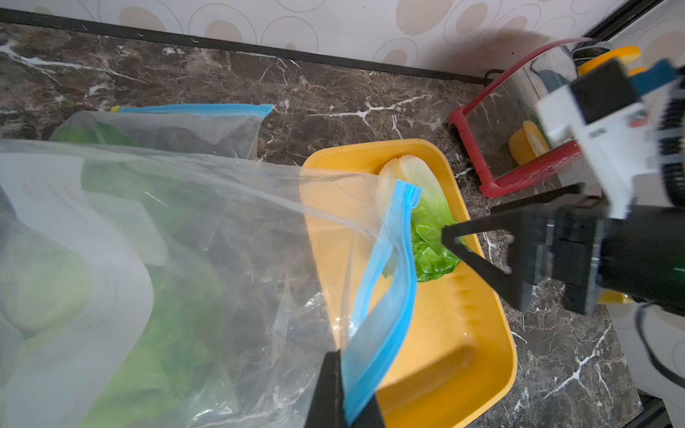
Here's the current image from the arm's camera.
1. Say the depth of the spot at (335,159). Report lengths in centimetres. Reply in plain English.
From where the picture was taken, the spot at (335,159) is about 36.1 cm away.
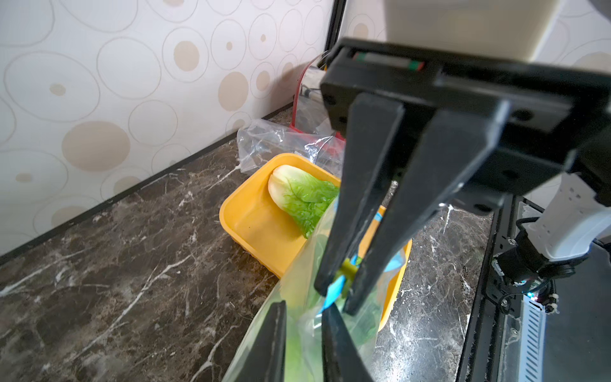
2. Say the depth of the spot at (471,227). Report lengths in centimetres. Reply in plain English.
From where the picture was taken, the spot at (471,227) is about 57.0 cm away.
